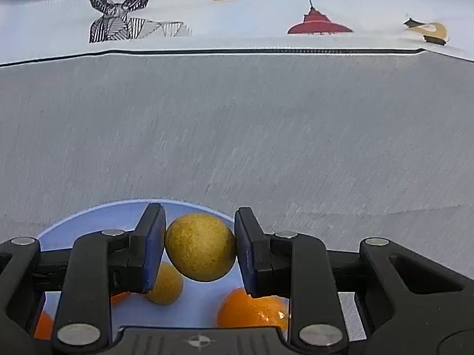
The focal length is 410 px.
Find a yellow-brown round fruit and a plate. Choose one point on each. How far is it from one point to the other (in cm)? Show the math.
Yellow-brown round fruit: at (200, 245), depth ≈ 12.5 cm
Plate: at (197, 307), depth ≈ 23.8 cm
Offset in the image plane ≈ 7.8 cm
Depth offset = 23.8 − 12.5 = 11.3 cm
Straight-line distance = √(offset in the image plane² + depth offset²) = √(7.8² + 11.3²) = 13.7 cm
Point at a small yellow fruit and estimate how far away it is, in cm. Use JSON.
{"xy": [169, 282], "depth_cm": 23.7}
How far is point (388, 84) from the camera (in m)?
0.394
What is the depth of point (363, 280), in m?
0.086
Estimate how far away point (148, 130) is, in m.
0.364
